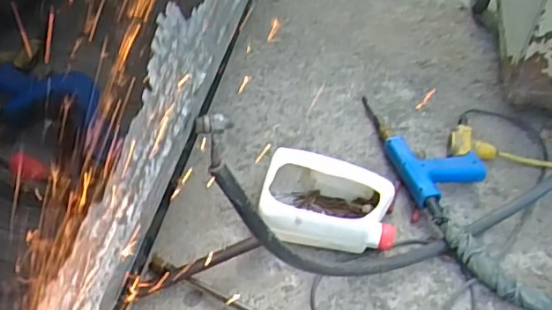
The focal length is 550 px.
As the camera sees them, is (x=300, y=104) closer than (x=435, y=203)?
No

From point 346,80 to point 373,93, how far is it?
74mm

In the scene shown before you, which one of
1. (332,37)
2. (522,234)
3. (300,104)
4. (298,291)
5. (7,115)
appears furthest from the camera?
(332,37)

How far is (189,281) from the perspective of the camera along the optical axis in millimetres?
920

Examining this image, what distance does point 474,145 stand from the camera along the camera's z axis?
1111 mm

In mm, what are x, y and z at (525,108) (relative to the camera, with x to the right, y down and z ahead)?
(577, -107, 1284)

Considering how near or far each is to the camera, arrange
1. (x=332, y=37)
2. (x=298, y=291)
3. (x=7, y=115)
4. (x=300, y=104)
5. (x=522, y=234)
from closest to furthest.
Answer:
(x=7, y=115)
(x=298, y=291)
(x=522, y=234)
(x=300, y=104)
(x=332, y=37)

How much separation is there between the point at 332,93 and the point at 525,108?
17.84 inches

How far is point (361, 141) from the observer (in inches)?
45.82

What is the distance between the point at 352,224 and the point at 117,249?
0.554 metres

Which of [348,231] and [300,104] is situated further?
[300,104]

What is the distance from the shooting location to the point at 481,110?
1.257 metres

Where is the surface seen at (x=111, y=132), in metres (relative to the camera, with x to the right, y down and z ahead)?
(-0.125, -0.017, 0.422)

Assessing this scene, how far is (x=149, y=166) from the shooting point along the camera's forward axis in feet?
1.607

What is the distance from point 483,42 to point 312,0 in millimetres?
465

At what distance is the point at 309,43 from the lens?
4.551 ft

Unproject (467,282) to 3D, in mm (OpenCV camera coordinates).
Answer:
(326, 217, 943)

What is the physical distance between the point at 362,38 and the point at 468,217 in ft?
1.868

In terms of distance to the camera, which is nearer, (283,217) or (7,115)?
(7,115)

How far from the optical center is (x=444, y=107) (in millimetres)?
1256

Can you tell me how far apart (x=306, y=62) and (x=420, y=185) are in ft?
1.524

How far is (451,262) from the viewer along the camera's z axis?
3.169 feet

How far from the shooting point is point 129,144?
1.488 ft
